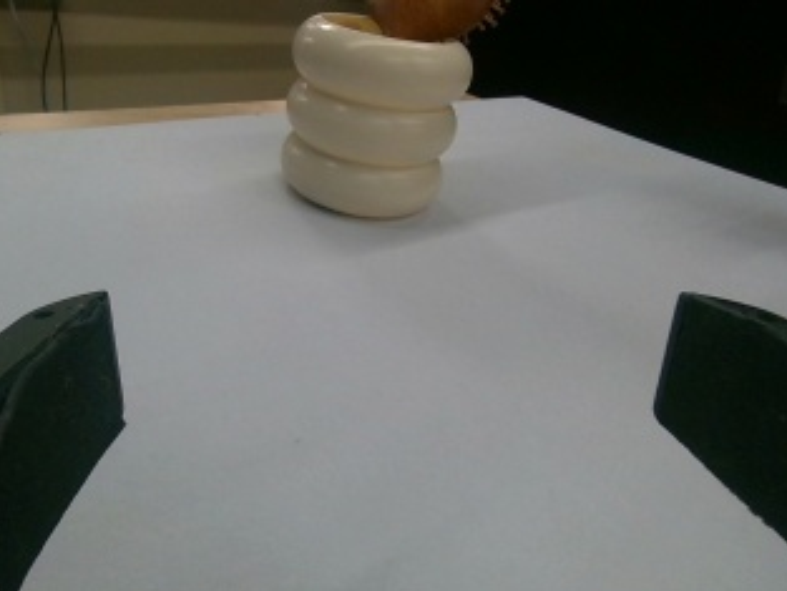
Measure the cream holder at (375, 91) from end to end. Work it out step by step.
Physical size ≈ 9.3 cm
Edge pixels: (339, 208), (388, 39)
Apparent size = √((388 - 339)² + (208 - 39)²) = 176 px
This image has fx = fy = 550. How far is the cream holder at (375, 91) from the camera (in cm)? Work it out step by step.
Depth = focal length × physical size / apparent size = 550 × 9.3 / 176 = 29.1 cm
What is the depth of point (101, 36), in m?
1.36
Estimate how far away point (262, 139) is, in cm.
42.3
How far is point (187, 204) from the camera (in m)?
0.31
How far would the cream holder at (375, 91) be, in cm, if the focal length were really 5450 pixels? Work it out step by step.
Depth = focal length × physical size / apparent size = 5450 × 9.3 / 176 = 288.0 cm
